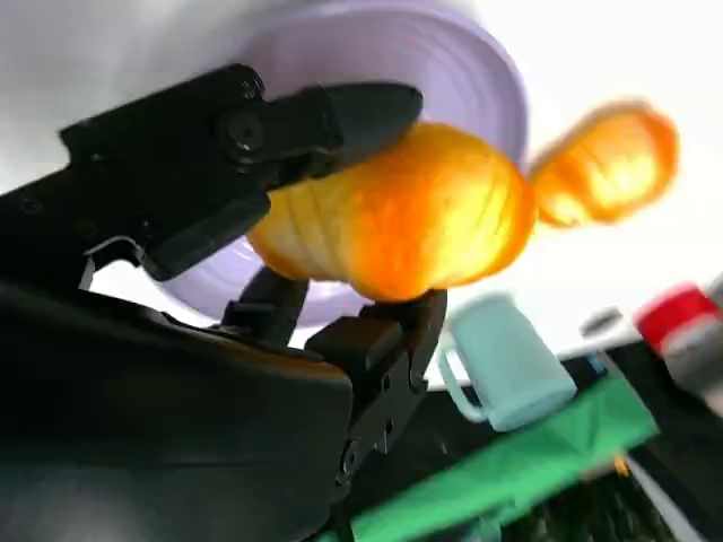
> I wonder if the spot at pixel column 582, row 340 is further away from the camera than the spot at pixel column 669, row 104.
Yes.
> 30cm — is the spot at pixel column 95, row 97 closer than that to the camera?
Yes.
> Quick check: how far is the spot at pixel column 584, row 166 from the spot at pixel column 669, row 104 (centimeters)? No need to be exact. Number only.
8
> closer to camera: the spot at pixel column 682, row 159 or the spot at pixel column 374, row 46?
spot at pixel column 374, row 46
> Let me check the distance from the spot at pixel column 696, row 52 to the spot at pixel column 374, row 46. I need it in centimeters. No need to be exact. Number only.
21
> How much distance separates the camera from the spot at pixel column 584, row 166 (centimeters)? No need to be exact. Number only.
26
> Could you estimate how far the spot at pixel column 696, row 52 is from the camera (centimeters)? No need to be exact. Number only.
25
